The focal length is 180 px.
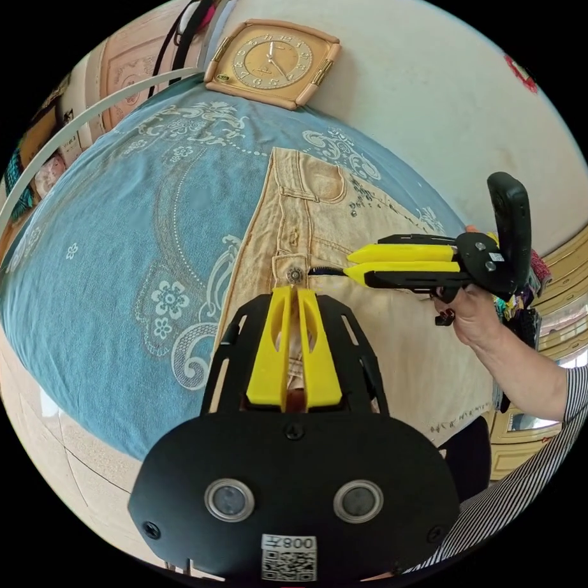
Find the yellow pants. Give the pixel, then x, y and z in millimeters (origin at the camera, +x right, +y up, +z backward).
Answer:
(414, 348), at (170, -76, -212)

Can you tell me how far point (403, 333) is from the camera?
21.2 centimetres

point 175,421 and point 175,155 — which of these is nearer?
point 175,421

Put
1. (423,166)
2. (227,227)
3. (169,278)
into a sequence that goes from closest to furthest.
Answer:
(169,278) → (227,227) → (423,166)

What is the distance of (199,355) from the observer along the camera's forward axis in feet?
0.452

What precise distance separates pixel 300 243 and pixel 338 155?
313mm

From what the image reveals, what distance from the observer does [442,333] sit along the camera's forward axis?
247mm

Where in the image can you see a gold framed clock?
(271,61)

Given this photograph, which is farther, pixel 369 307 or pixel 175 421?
pixel 369 307

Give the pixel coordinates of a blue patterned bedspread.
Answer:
[134,240]

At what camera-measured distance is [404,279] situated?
12.4 cm

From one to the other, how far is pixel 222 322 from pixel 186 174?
0.695 feet

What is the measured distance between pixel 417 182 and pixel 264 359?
0.773m

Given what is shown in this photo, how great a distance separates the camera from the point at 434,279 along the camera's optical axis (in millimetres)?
116

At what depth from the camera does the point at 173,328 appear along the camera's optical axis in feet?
0.447

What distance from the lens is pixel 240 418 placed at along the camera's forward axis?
5.0cm

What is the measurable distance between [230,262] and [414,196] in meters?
0.568

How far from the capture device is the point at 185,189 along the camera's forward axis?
182 millimetres

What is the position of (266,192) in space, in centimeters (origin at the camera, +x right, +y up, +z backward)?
(-3.7, 13.5, -21.5)

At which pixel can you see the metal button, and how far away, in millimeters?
[295,275], 187 millimeters

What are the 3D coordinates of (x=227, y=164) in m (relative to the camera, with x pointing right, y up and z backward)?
(-0.100, 0.194, -0.218)
